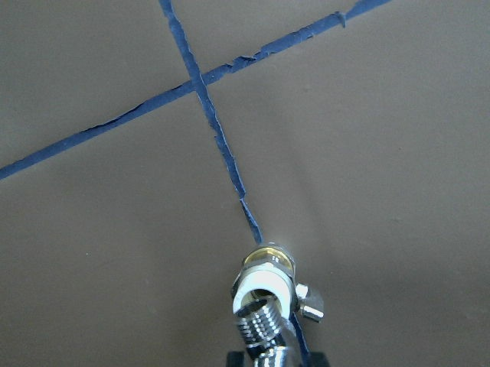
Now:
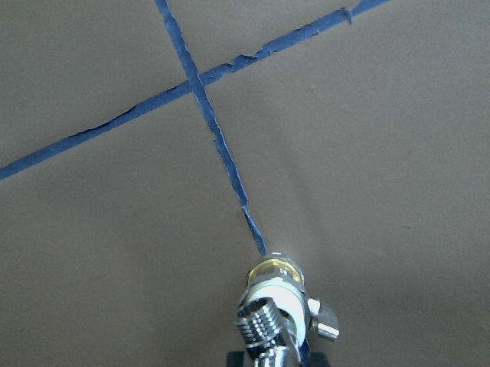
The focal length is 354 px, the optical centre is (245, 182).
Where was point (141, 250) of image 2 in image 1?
[146, 238]
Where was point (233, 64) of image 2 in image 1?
[233, 65]
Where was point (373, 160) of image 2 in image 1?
[363, 156]
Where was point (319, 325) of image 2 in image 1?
[305, 307]
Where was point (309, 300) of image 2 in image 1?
[298, 286]
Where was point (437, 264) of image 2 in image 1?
[423, 255]
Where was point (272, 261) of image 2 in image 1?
[266, 250]
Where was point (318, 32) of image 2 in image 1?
[313, 35]
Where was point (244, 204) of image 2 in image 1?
[242, 197]
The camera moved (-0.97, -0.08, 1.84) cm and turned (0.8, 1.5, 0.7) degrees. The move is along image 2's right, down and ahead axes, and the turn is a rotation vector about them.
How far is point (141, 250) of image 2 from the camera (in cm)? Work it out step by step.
In image 1: (146, 238)
Lens distortion: small
Without the rotation = (146, 238) rotated by (-0.8, -1.5, -0.7) degrees = (136, 245)
Shift in x = 136 − 141 = -5 px, too small to triangulate
Depth ≈ 29.6 cm
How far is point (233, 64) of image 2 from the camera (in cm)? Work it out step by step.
In image 1: (233, 65)
Lens distortion: small
Without the rotation = (233, 65) rotated by (-0.8, -1.5, -0.7) degrees = (222, 71)
Shift in x = 222 − 233 = -11 px
Pixels from centre = 222 − 245 = -23 px
Depth = (focal length × move right − pixels from centre × move ahead) ÷ shift = (354 × (-0.97) − (-23) × 1.84) ÷ (-11) = (-343.38 − (-42.32)) ÷ (-11) = -301.06 ÷ (-11) = 27.4 cm
